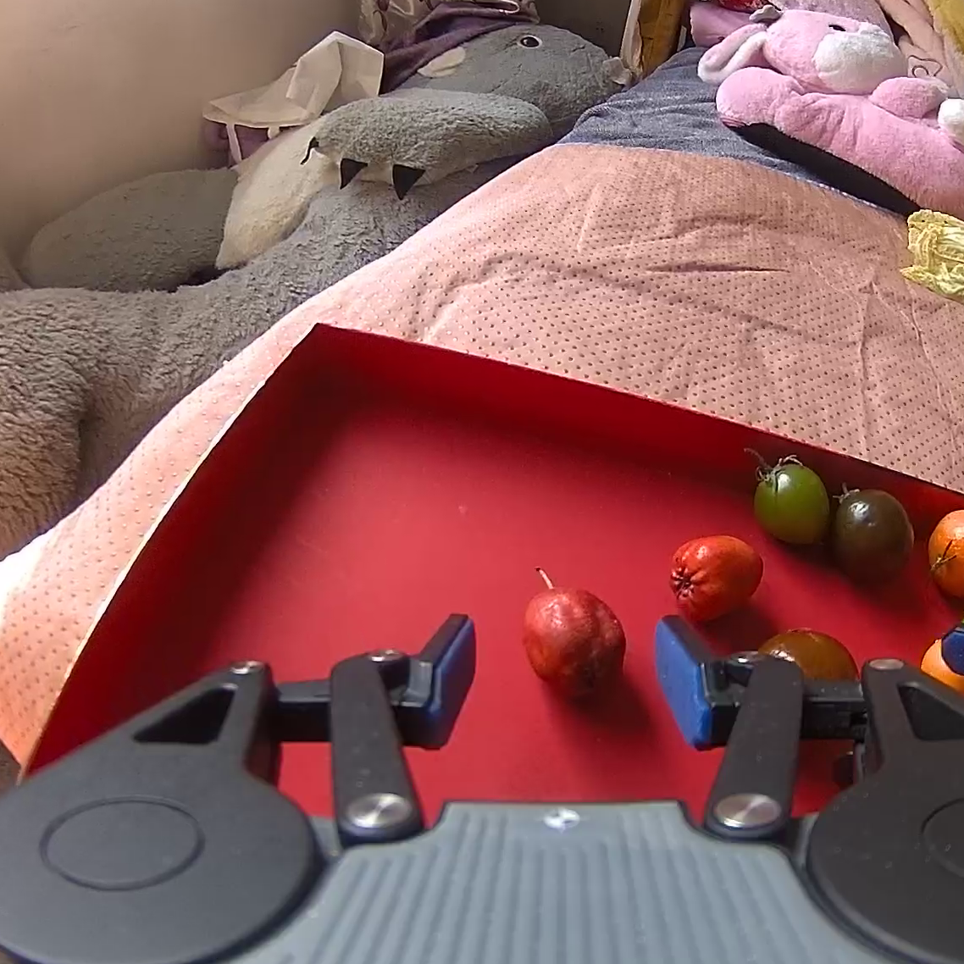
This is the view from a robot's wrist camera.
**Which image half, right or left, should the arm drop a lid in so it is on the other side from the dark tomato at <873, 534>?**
left

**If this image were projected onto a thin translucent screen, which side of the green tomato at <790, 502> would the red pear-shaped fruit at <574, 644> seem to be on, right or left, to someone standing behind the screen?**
right

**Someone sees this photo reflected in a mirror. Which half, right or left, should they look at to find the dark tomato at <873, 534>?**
left

